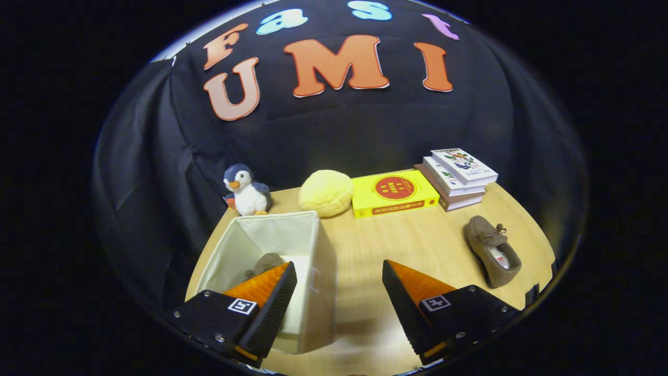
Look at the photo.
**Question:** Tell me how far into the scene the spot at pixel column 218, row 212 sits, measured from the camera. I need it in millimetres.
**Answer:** 831 mm

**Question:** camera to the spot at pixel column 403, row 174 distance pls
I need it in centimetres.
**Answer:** 58.3 cm

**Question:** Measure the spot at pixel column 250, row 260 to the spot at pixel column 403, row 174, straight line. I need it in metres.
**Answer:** 0.570 m

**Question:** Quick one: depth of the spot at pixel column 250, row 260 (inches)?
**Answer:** 13.3 in

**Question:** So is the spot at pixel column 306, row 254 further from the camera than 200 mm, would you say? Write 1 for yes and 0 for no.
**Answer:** 1

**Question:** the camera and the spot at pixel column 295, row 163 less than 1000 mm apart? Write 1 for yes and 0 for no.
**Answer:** 1

